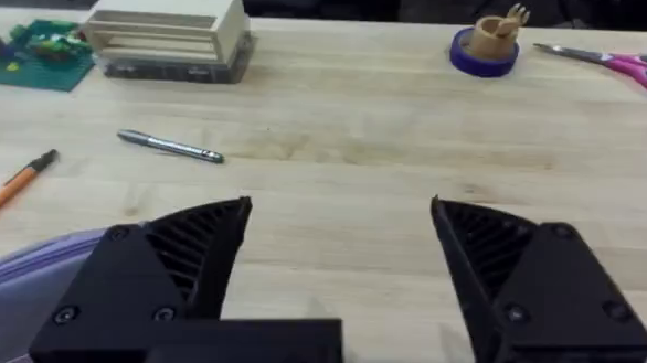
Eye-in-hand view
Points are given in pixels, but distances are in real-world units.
distance from the spot at pixel <91, 106> to the spot at pixel <91, 324> is roughly fifty-four centimetres
Seen from the camera, the spot at pixel <483, 89> lies at a depth of fifty-six centimetres.
The depth at the spot at pixel <377, 286> is thirty-nine centimetres.
The depth at the spot at pixel <103, 286> is twelve centimetres.
